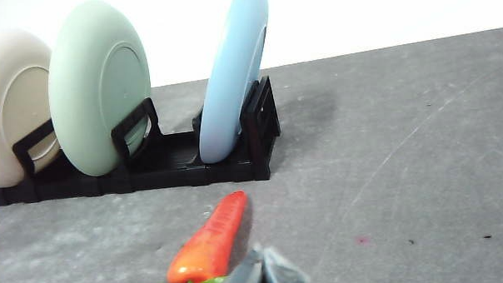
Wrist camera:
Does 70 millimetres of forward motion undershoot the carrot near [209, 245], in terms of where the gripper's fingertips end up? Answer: Yes.
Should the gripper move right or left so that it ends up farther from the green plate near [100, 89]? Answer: Right.
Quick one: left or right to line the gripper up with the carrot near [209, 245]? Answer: Left.
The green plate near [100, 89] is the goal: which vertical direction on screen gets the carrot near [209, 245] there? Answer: Up.
